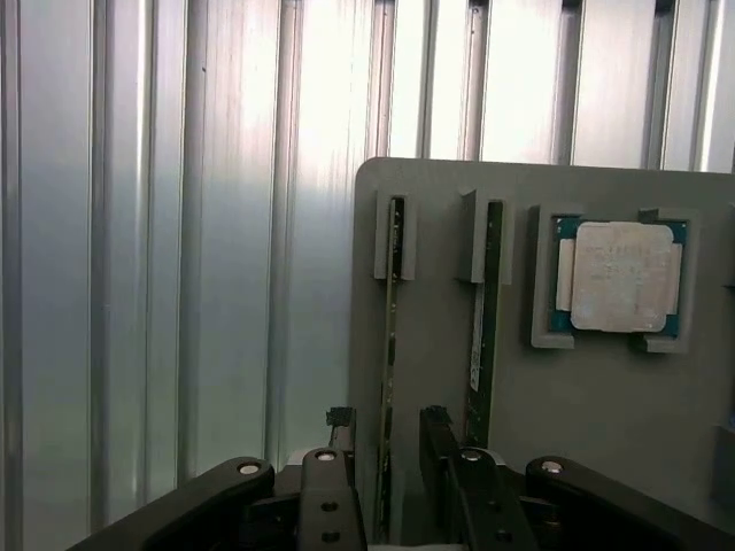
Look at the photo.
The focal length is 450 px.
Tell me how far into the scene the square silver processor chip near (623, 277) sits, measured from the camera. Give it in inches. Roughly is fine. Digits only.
7
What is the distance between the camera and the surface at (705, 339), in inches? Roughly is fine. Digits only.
8
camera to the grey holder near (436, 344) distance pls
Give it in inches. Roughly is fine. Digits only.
8
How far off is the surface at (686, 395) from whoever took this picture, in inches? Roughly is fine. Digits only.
8
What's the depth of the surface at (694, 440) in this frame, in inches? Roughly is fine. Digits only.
8
